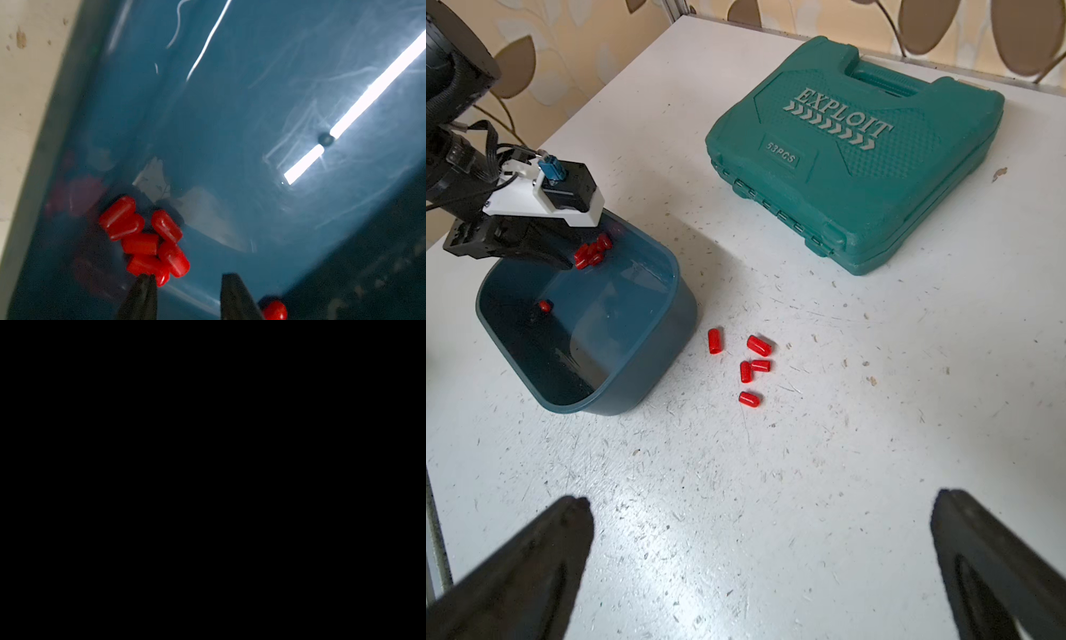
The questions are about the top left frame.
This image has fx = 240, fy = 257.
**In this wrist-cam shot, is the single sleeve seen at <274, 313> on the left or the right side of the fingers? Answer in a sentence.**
To bring the tool in line with the single sleeve seen at <274, 313>, nudge it right.

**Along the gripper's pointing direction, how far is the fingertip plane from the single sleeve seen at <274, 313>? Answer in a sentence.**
The approach-axis offset between the TCP and the single sleeve seen at <274, 313> is 20 mm.

